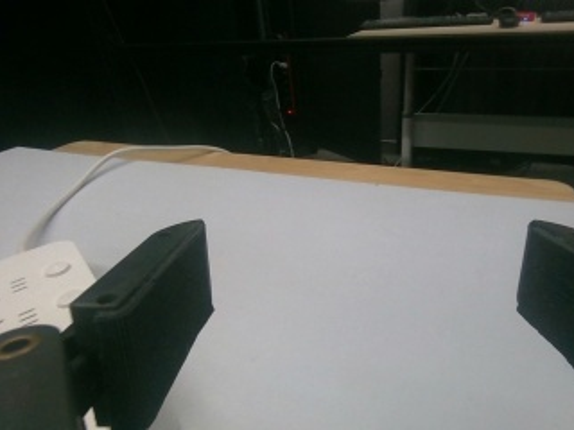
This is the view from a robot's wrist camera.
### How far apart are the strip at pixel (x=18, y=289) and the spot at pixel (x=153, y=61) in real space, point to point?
149.2 cm

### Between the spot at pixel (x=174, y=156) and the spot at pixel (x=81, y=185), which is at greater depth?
the spot at pixel (x=174, y=156)

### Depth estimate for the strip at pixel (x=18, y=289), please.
26.6 cm

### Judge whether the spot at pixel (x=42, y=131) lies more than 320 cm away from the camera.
no

